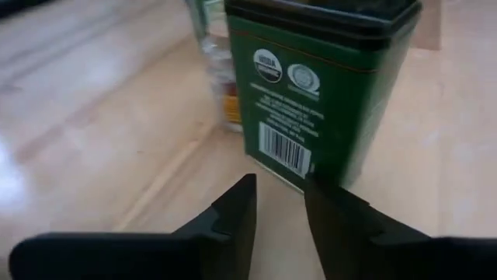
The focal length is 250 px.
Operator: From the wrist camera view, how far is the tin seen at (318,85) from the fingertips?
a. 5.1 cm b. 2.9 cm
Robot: a
